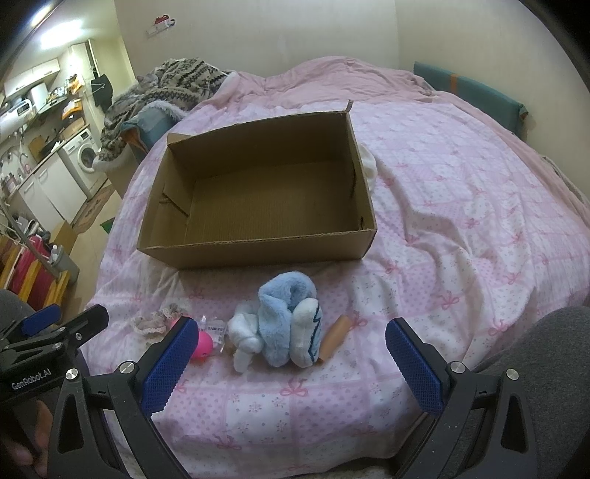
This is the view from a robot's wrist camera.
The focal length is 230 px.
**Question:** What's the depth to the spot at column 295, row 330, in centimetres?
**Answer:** 18.4 centimetres

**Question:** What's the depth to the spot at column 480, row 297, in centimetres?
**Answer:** 18.2 centimetres

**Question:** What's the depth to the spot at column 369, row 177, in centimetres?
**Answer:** 37.9 centimetres

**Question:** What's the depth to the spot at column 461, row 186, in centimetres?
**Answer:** 33.8 centimetres

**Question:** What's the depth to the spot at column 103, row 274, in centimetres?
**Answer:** 34.1 centimetres

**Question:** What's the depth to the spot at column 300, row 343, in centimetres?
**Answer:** 18.1 centimetres

